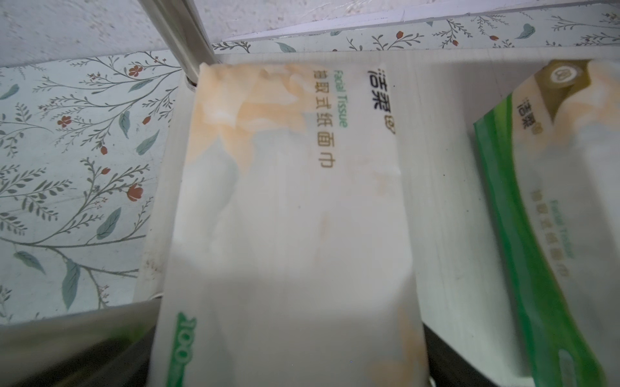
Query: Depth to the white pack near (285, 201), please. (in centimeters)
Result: The camera is 7.1 centimeters from the white pack near (285, 201).
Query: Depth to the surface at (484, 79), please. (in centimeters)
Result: The camera is 14.2 centimeters from the surface at (484, 79).
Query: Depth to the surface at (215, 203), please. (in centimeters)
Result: The camera is 7.0 centimeters from the surface at (215, 203).
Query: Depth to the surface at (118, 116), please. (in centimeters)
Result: The camera is 23.5 centimeters from the surface at (118, 116).
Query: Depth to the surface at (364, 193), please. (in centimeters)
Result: The camera is 7.2 centimeters from the surface at (364, 193).
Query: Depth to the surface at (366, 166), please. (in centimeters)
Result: The camera is 7.6 centimeters from the surface at (366, 166).
